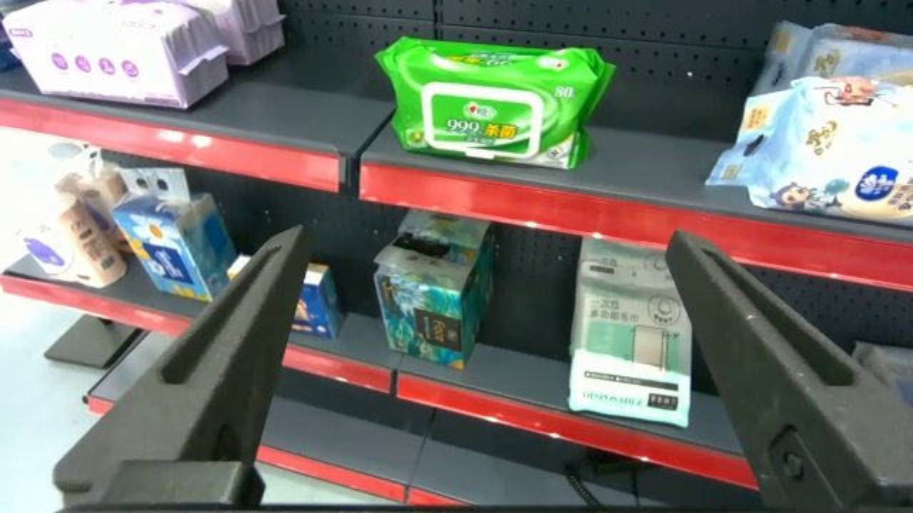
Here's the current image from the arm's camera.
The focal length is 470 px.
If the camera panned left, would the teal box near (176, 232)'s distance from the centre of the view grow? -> no
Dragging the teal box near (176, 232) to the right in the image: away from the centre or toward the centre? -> toward the centre
